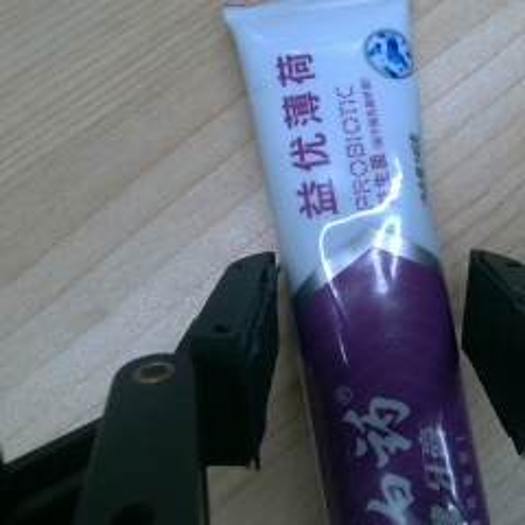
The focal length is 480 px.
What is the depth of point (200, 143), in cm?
11.7
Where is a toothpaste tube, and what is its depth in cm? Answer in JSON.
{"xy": [324, 49], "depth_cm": 10.6}
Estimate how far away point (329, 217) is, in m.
0.10
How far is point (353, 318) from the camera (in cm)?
9.5
